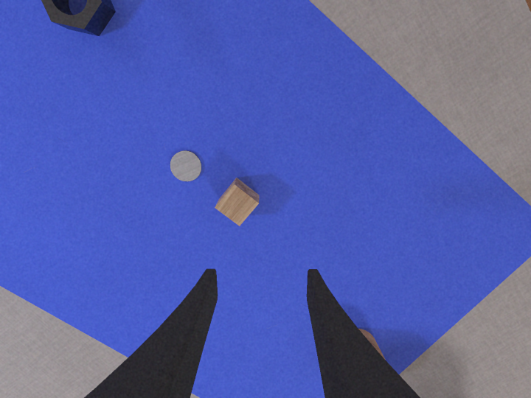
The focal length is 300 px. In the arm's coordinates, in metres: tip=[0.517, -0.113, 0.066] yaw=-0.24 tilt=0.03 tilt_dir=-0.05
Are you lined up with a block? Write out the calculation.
Block: pixel (237, 202)
Going straight down, the gripper lands at: (261, 210)
Gap right in the picture ≈ -0.017 m
Gap up in the picture ≈ 0.013 m
Picture right, in the arm's axes = (cos(yaw), sin(yaw)) = (cos(-0.24), sin(-0.24)) = (0.971, -0.238)
Picture up, in the arm's axes = (-sin(yaw), cos(yaw)) = (0.238, 0.971)
Move = gap right * picture right + gap up * picture up = -0.017 * (0.971, -0.238) + 0.013 * (0.238, 0.971) = (-0.013, 0.017) m
New position = tip + move = (0.517, -0.113) + (-0.013, 0.017) = (0.504, -0.096) m
Length of the move = sqrt((-0.013)^2 + 0.017^2) = 0.021 m
Lined up (within 0.02 m)? 0.021 >= 0.02, so no
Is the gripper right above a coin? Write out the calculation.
Coin: pixel (186, 166)
Going straight down, the gripper lands at: (261, 210)
Gap right in the picture ≈ -0.054 m
Gap up in the picture ≈ 0.034 m
Picture right, in the arm's axes = (cos(yaw), sin(yaw)) = (cos(-0.24), sin(-0.24)) = (0.971, -0.238)
Picture up, in the arm's axes = (-sin(yaw), cos(yaw)) = (0.238, 0.971)
Move = gap right * picture right + gap up * picture up = -0.054 * (0.971, -0.238) + 0.034 * (0.238, 0.971) = (-0.044, 0.046) m
New position = tip + move = (0.517, -0.113) + (-0.044, 0.046) = (0.473, -0.067) m
Length of the move = sqrt((-0.044)^2 + 0.046^2) = 0.064 m
Lined up (within 0.02 m)? 0.064 >= 0.02, so no
